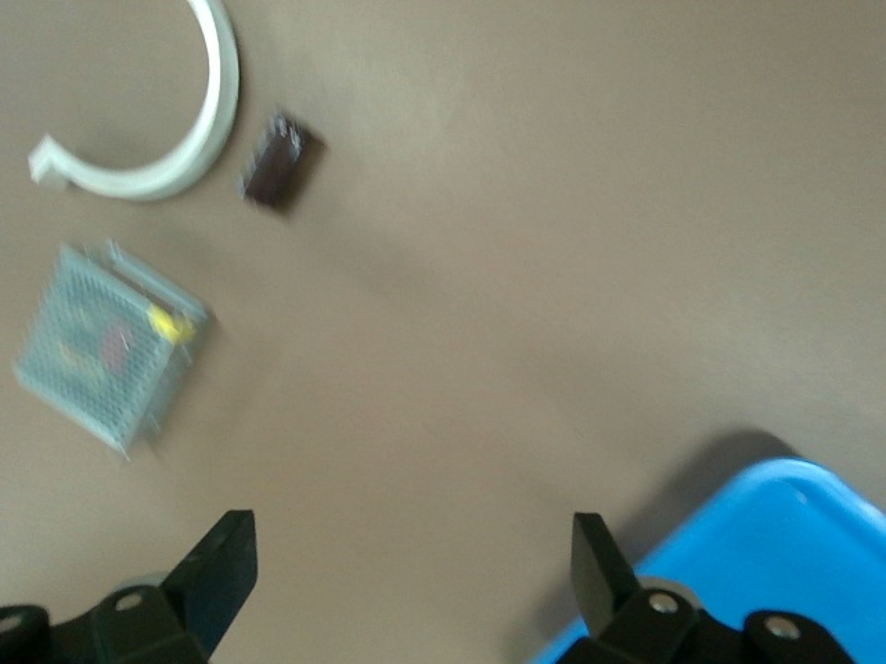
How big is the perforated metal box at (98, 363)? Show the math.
Actual size ≈ 12.8 cm
Endpoints: (73, 418), (146, 265)
Size in the image = sqrt((146 - 73)^2 + (418 - 265)^2) = 170 px
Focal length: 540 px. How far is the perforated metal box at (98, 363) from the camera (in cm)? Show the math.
Depth = focal length * actual size / size in the image = 540 * 12.8 / 170 = 40.7 cm
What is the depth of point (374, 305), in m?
0.38
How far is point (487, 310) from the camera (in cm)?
36.7
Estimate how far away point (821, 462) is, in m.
0.35
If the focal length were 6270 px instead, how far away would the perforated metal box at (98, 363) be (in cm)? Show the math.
Depth = focal length * actual size / size in the image = 6270 * 12.8 / 170 = 472.1 cm
